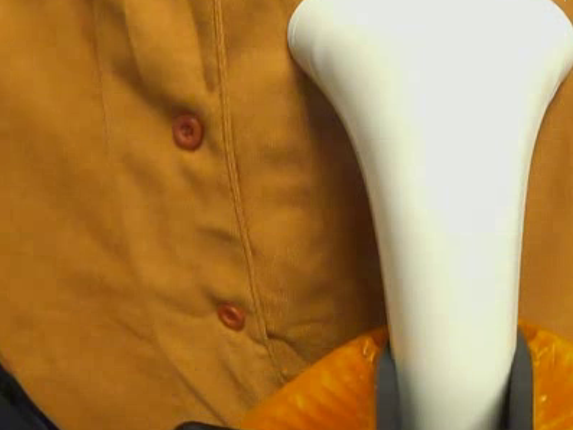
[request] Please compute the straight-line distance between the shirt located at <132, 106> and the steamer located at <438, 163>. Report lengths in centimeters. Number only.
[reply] 13.8
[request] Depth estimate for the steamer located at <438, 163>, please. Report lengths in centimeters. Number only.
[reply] 11.1
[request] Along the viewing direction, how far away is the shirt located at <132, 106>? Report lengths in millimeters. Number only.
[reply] 192
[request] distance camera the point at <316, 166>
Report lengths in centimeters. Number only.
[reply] 18.3
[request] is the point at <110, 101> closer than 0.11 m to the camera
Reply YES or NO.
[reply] NO
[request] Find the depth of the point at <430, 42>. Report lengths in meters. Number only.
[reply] 0.112
